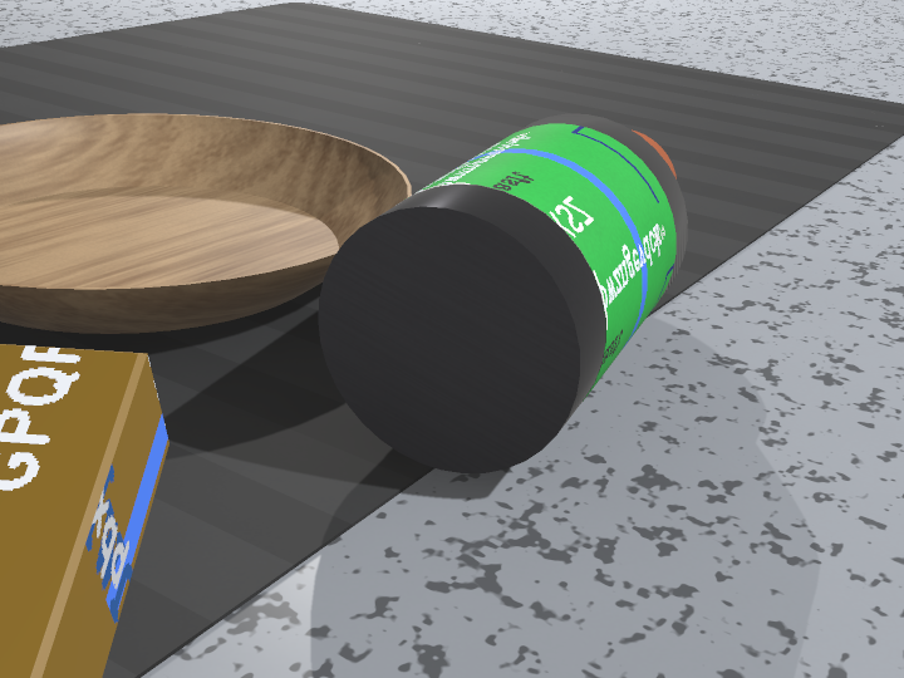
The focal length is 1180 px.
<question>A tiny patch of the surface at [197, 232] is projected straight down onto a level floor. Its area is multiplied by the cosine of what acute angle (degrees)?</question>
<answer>roughly 0 deg</answer>
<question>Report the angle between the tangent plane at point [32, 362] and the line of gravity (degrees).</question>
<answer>roughly 68 deg</answer>
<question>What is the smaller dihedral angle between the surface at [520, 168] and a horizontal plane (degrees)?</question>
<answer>roughly 3 deg</answer>
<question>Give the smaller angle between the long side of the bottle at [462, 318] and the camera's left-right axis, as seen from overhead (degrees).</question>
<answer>roughly 66 deg</answer>
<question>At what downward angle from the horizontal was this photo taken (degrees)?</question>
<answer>roughly 25 deg</answer>
